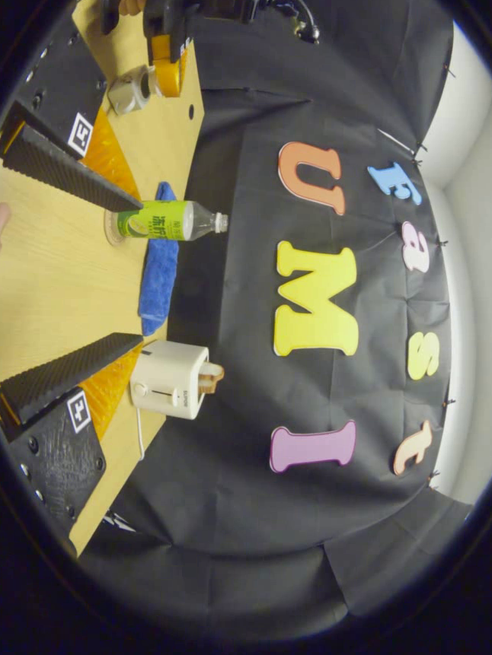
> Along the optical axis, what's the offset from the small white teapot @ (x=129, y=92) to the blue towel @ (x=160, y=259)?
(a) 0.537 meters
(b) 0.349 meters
(b)
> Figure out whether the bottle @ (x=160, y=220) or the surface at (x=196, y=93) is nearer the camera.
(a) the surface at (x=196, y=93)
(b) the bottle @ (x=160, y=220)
(b)
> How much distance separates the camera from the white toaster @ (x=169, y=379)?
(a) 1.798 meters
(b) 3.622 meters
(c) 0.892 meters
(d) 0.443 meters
(d)
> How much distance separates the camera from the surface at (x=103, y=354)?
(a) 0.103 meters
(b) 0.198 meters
(a)
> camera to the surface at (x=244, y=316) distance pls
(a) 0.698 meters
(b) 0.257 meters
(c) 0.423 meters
(a)
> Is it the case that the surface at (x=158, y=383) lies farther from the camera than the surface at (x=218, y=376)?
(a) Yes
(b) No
(b)
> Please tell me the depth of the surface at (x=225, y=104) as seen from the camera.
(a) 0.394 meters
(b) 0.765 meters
(b)
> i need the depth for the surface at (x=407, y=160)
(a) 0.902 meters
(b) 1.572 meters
(a)
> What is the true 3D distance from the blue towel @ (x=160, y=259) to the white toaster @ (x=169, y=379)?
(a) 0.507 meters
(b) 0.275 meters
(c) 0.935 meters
(b)
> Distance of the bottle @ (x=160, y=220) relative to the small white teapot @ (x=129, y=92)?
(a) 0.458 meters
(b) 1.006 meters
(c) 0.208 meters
(c)
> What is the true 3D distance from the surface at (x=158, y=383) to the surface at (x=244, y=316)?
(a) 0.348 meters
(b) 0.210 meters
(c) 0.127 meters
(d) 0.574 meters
(a)
